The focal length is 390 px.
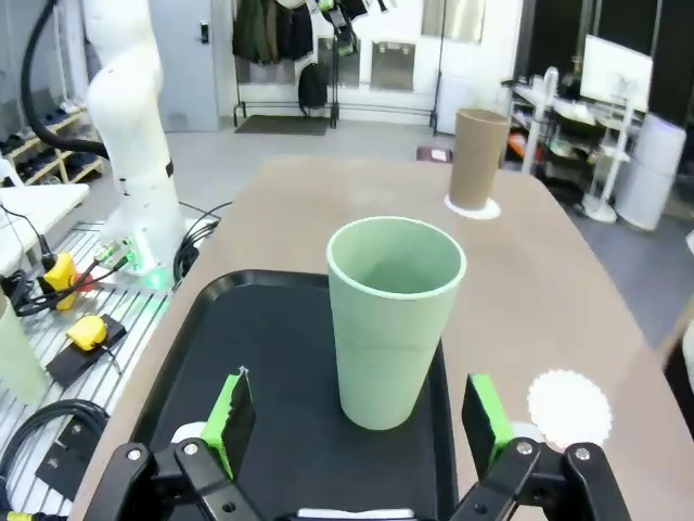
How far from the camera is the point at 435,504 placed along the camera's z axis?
0.257 meters

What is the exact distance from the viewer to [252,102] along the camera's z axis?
12.741ft

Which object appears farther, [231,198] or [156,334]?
[231,198]

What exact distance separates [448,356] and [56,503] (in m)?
0.507

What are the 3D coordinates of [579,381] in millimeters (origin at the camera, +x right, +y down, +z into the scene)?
(243, 114, 352)

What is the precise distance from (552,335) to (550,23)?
4.295 meters

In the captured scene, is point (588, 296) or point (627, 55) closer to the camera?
point (588, 296)

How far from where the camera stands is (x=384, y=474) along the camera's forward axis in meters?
0.278

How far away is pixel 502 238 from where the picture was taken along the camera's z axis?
563mm

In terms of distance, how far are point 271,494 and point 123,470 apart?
0.216m

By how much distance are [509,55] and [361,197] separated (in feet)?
12.494

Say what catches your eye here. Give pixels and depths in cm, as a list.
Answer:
- green cup (394, 319): 21.8 cm
- table (542, 293): 46.4 cm
- tray (261, 358): 36.9 cm
- free coaster (566, 405): 32.9 cm

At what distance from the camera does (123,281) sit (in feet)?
2.141

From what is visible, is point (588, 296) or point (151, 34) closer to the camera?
point (588, 296)

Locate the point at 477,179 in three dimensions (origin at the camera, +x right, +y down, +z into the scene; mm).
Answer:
(207, -148, 591)

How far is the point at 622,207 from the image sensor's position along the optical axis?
2467 mm

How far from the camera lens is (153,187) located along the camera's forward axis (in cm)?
61.3

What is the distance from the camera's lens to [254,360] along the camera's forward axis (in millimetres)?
367
